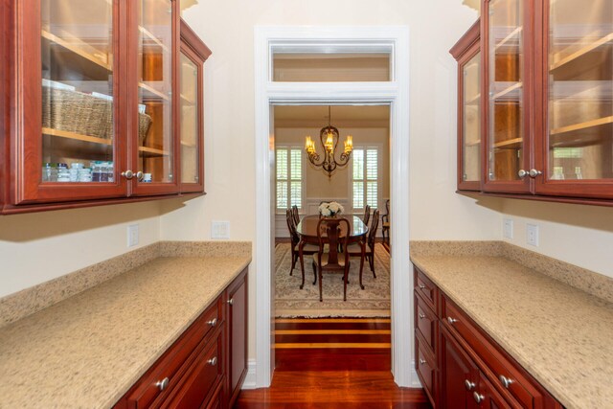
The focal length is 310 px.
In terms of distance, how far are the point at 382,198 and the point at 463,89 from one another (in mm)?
5842

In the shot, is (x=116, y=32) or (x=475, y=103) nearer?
(x=116, y=32)

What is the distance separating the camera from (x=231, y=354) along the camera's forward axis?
1752 millimetres

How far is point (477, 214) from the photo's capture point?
217 centimetres

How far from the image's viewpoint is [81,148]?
1.02 meters

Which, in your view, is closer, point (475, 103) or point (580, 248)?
point (580, 248)

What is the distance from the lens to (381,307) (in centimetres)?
339

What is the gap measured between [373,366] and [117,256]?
196 cm

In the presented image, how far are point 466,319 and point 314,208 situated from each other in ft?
21.4

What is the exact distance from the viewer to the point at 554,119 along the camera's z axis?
117 cm

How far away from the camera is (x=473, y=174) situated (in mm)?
1873

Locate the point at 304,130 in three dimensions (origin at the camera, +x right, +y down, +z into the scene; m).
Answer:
(-0.06, -1.85, 7.71)

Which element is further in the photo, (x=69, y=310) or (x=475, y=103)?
(x=475, y=103)

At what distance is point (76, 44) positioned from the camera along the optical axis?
1.01 m

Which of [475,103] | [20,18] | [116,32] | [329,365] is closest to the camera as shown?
[20,18]

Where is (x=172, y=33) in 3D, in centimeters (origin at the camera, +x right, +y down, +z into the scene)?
(-70, -90, 162)

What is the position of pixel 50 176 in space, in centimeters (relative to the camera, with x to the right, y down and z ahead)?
(-74, -8, 89)

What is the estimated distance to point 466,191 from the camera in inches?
76.7

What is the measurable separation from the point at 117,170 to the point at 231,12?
1550mm

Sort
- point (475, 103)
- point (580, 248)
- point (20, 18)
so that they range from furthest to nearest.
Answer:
point (475, 103) > point (580, 248) > point (20, 18)

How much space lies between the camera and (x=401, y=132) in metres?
2.11

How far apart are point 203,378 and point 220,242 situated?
0.95 metres

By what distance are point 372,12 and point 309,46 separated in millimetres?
478
